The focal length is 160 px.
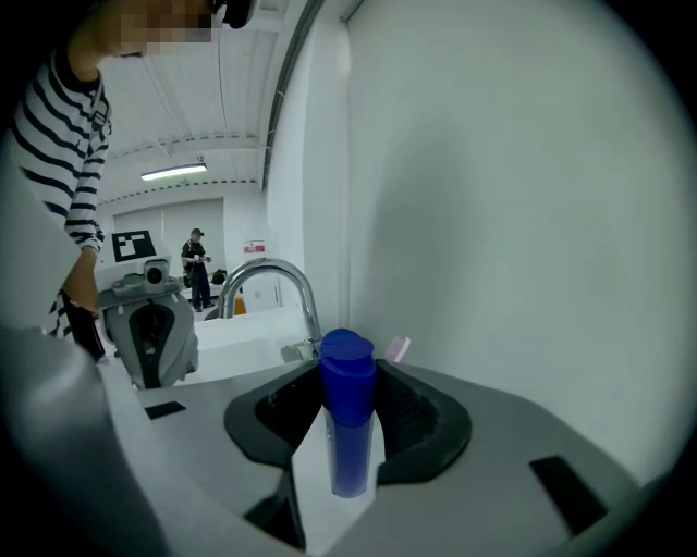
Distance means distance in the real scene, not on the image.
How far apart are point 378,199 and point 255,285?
48.67 inches

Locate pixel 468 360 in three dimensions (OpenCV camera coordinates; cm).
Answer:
(21.0, 14.3, 23.7)

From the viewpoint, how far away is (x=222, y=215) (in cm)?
303.0

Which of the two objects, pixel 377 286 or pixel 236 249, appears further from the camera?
pixel 236 249

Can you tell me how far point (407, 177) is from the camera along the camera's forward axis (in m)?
0.31

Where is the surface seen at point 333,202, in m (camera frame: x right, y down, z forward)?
(-0.055, -0.260, 0.524)

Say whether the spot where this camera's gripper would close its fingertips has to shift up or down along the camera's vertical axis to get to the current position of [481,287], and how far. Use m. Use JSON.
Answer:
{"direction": "up", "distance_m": 0.041}

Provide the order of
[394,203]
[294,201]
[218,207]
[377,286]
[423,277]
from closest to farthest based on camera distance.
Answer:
[423,277] < [394,203] < [377,286] < [294,201] < [218,207]

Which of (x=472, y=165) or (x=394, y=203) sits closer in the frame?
(x=472, y=165)

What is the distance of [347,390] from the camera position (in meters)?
0.07

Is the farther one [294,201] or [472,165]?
[294,201]

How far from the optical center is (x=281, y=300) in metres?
1.39

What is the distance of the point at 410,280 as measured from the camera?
0.35m

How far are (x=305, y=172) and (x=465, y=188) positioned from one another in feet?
1.48

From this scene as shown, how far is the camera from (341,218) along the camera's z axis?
54.7cm

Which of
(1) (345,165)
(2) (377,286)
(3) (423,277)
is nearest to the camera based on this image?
(3) (423,277)

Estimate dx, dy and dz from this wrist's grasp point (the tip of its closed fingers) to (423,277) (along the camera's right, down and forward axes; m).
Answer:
(0.155, -0.057, 0.211)

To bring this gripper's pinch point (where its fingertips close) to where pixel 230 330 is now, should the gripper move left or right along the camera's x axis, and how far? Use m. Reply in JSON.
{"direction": "left", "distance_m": 0.434}

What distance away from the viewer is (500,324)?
0.632ft

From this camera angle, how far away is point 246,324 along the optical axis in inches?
21.79

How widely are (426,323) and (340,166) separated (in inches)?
21.87

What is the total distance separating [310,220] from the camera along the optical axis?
0.50 metres

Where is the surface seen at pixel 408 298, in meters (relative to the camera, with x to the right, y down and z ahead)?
(0.132, 0.042, 0.355)

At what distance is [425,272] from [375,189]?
0.874 feet

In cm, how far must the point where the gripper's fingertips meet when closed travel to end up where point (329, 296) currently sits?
47.2

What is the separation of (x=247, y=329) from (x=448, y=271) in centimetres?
63.6
